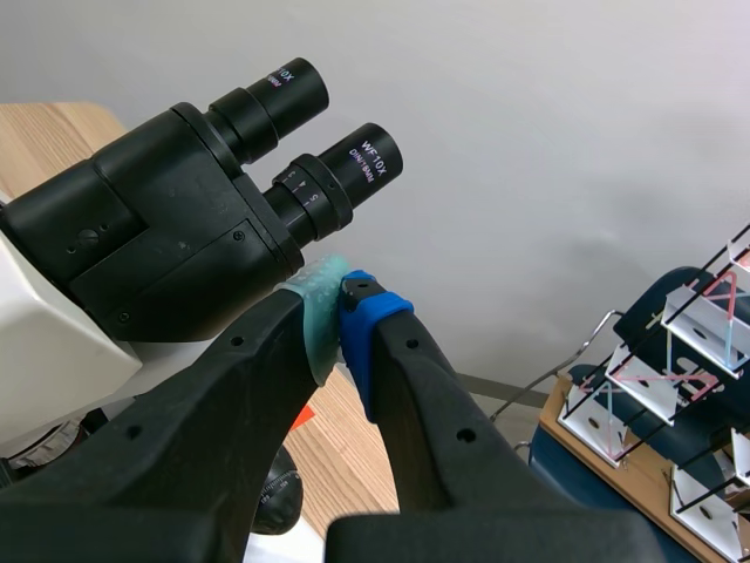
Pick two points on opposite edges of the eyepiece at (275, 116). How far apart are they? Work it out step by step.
True size ≈ 2.6 cm
Edges: (254, 85), (288, 134)
Apparent size = √((288 - 254)² + (134 - 85)²) = 60 px
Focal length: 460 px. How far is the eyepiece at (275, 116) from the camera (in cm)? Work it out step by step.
Distance from the camera = focal length · true size / apparent size = 460 · 2.6 / 60 = 19.9 cm
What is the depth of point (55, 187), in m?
0.147
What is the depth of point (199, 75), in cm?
97.9
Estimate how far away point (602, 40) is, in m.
0.884
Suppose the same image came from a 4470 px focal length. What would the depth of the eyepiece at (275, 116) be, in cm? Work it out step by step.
Distance from the camera = focal length · true size / apparent size = 4470 · 2.6 / 60 = 193.7 cm
